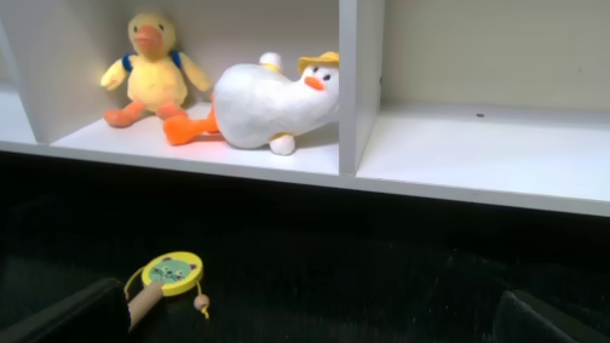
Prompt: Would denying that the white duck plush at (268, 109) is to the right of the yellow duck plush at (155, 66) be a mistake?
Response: Yes.

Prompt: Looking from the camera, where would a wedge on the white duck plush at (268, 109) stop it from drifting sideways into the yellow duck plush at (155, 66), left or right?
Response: Left.

